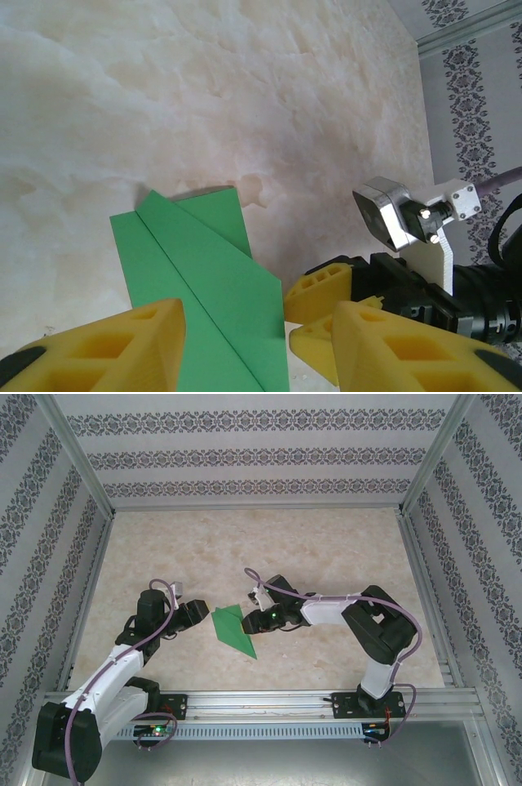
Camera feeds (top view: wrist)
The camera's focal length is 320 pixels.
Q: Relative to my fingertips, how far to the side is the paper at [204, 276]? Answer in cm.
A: left 3.3 centimeters
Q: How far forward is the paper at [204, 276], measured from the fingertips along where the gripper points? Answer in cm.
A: 8.8 centimeters
